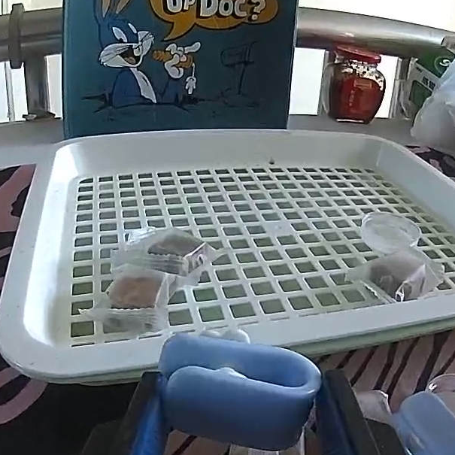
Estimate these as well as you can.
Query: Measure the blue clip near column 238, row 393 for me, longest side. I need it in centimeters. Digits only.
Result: 3.8
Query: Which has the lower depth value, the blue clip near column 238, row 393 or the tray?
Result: blue clip
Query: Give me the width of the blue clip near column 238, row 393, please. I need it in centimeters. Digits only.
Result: 2.6
